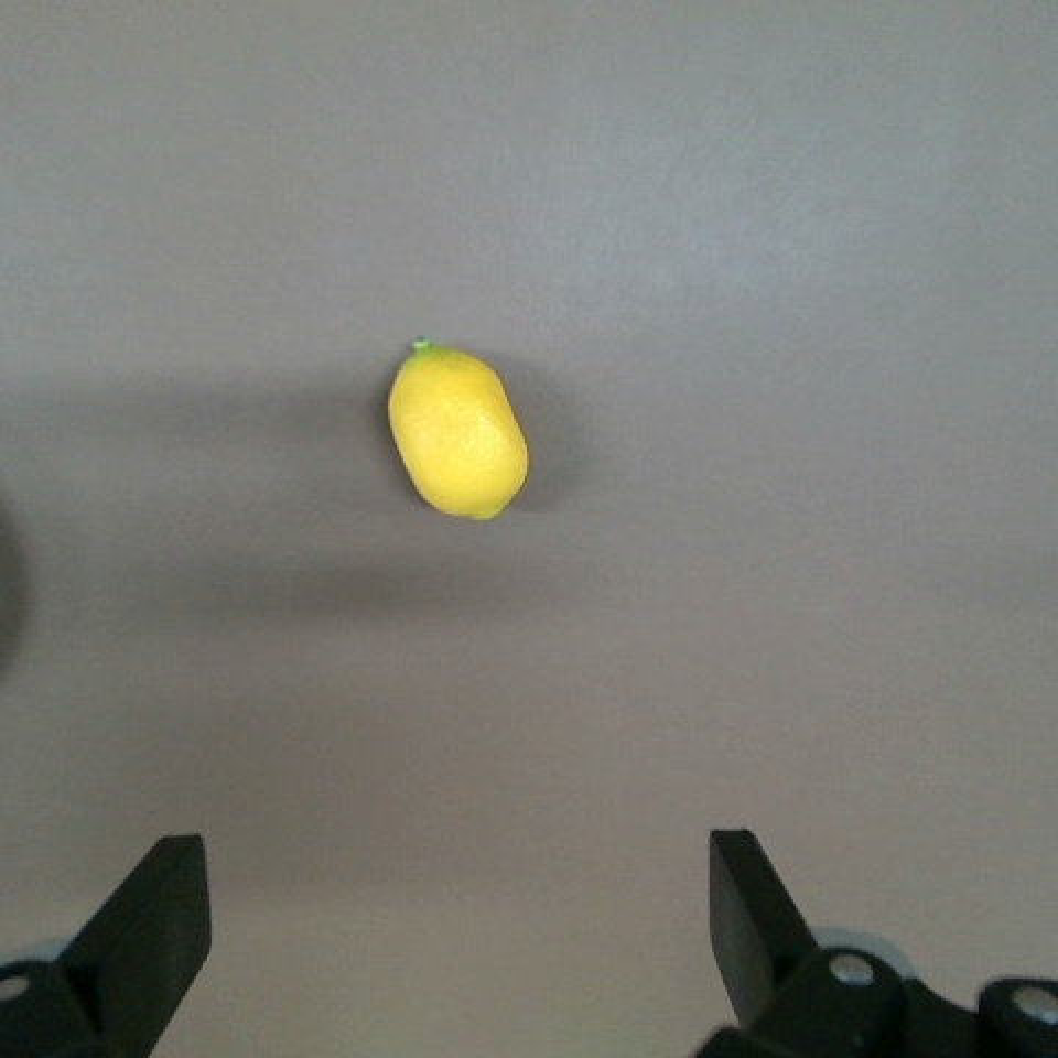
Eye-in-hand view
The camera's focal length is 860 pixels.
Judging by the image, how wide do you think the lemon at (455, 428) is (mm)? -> 57
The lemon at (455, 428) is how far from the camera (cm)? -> 40.6
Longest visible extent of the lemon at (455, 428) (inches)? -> 3.7
